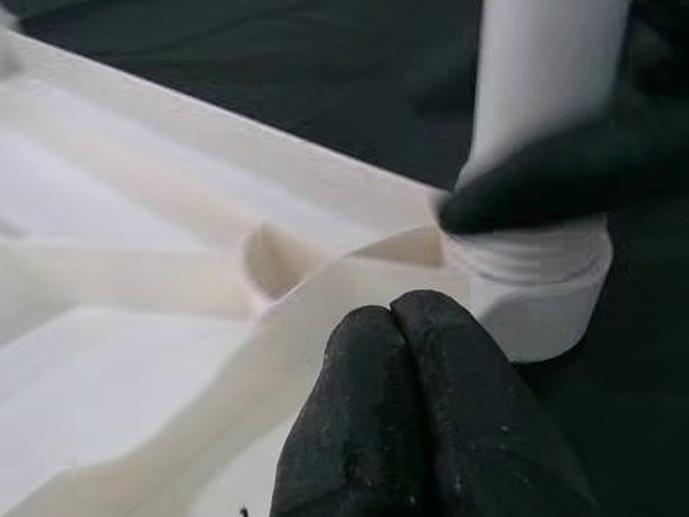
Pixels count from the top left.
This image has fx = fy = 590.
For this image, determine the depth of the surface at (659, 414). 20.3 cm
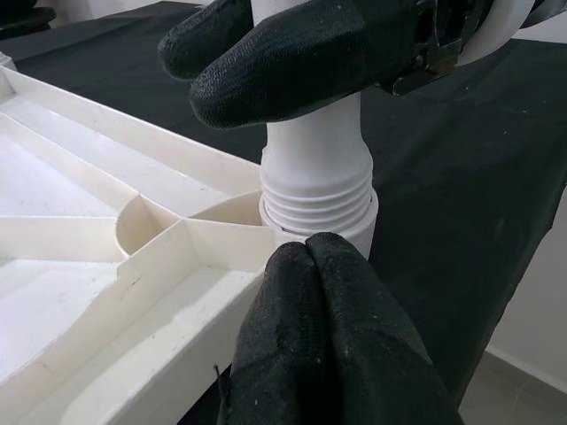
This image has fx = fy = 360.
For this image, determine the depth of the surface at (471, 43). 12.6 cm
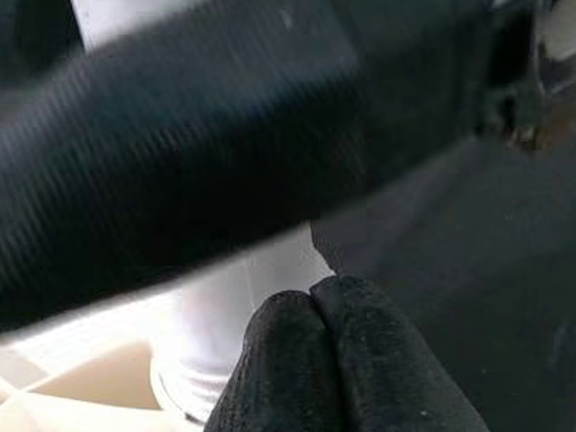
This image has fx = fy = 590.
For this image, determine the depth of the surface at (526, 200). 30.6 cm
